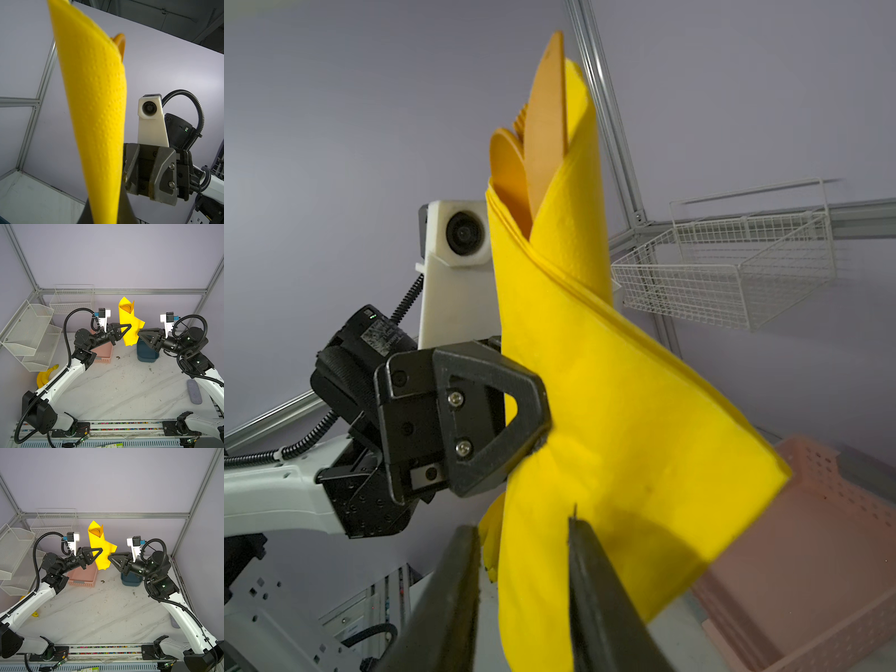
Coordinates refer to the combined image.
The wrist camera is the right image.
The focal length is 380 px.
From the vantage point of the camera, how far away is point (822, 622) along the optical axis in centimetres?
49.3

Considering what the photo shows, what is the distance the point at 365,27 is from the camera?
573mm

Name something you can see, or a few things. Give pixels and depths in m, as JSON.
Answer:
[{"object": "orange-gold utensils", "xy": [533, 157], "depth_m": 0.111}]

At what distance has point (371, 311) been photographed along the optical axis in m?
0.25

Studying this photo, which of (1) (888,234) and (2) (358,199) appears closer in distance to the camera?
(1) (888,234)

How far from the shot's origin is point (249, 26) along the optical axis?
0.51m

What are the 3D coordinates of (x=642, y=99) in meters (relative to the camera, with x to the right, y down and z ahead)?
(0.145, -0.400, 0.690)

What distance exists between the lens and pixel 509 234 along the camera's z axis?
0.414 feet

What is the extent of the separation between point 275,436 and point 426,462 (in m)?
0.63

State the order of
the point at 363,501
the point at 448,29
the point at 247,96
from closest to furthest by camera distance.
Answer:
the point at 363,501 → the point at 247,96 → the point at 448,29

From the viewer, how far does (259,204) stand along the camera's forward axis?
0.55m

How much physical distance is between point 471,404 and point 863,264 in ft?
1.81

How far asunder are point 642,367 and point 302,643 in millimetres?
520

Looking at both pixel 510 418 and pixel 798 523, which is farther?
pixel 798 523

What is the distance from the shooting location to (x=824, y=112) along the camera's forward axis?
1.548ft

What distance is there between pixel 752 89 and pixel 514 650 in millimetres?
628

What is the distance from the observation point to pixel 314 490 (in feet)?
0.92

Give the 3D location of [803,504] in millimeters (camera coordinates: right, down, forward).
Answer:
(365, 240, 628)
